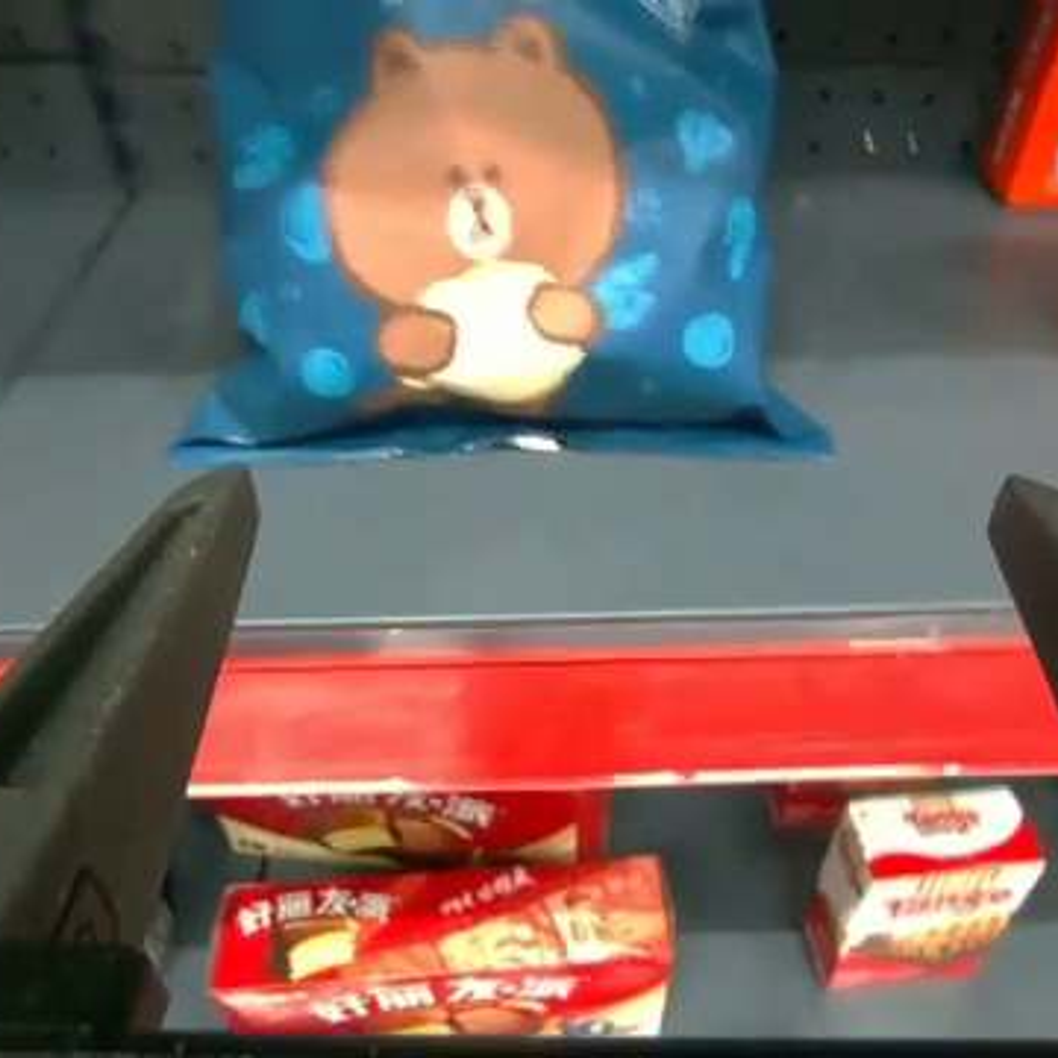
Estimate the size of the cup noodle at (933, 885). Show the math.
True size ≈ 12.6 cm
Edge pixels: (815, 895), (1037, 877)
Size in the image = √((1037 - 815)² + (895 - 877)²) = 223 px
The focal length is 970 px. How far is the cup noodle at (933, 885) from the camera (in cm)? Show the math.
Distance = focal length · true size / size in the image = 970 · 12.6 / 223 = 54.8 cm
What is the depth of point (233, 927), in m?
0.518
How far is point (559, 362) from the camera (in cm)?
29.8
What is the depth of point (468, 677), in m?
0.263
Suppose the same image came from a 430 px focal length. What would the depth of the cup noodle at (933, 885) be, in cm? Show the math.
Distance = focal length · true size / size in the image = 430 · 12.6 / 223 = 24.3 cm
